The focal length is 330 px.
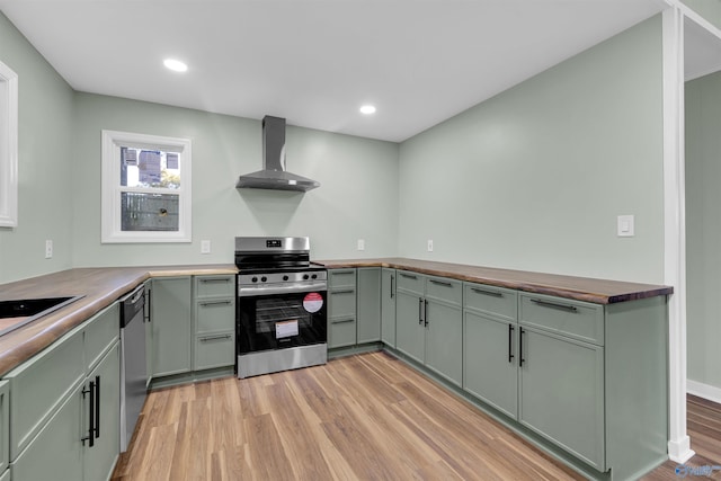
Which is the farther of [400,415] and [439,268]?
[439,268]

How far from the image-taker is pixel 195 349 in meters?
2.75

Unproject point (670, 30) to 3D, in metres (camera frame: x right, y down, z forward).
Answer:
(1.71, -1.16, 1.84)

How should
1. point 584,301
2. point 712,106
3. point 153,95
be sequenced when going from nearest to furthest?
1. point 584,301
2. point 712,106
3. point 153,95

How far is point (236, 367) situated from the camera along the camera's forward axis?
9.48 feet

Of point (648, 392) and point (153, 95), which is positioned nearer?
point (648, 392)

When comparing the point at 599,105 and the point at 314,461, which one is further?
the point at 599,105

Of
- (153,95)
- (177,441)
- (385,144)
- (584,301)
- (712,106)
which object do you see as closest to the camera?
(584,301)

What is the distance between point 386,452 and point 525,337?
1.03 metres

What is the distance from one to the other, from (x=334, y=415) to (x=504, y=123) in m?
2.68

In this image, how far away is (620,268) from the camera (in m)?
2.05

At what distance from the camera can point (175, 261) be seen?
10.5 ft

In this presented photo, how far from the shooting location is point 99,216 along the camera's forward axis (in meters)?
2.92

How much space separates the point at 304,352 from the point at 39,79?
282 centimetres

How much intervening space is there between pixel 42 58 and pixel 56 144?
23.1 inches

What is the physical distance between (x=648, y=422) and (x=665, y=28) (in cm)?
215

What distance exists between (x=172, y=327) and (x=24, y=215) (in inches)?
47.0

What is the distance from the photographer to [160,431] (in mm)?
2049

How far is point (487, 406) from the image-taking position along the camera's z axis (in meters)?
2.26

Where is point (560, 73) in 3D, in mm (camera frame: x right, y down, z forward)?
(1447, -1206, 2412)

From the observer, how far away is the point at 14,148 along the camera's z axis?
1946 mm

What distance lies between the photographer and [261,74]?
8.49ft

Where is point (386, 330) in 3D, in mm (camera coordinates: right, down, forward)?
(270, 919, 3398)
